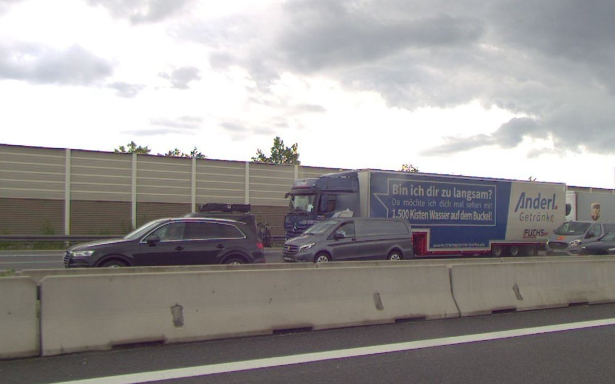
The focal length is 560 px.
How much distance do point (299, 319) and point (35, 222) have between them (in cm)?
3054

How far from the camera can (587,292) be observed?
1062 cm

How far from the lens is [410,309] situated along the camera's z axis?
832 cm

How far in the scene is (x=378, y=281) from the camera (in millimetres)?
8284

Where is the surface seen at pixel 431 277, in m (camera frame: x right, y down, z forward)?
(1.97, 1.29, 8.83)

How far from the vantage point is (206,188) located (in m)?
39.1

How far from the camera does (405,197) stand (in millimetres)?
25954

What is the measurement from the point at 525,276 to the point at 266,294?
514 centimetres

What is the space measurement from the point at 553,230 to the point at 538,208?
287 centimetres

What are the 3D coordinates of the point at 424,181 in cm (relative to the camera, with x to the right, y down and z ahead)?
(555, -46, 2657)

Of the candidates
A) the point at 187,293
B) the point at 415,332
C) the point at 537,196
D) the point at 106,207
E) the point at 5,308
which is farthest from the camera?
the point at 106,207

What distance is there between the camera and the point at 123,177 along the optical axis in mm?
36245

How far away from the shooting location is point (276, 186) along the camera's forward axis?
4177cm

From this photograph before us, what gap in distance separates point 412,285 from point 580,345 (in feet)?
8.29

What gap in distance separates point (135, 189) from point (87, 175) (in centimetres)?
303

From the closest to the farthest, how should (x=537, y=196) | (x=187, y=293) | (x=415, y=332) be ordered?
(x=187, y=293) → (x=415, y=332) → (x=537, y=196)

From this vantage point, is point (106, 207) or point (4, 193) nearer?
point (4, 193)

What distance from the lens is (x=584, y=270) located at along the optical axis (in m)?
10.8

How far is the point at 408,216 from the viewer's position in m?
26.3

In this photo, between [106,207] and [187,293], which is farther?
[106,207]

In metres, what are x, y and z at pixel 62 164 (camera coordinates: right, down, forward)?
(-15.02, -1.60, 34.44)

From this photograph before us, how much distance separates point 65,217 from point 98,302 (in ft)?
100
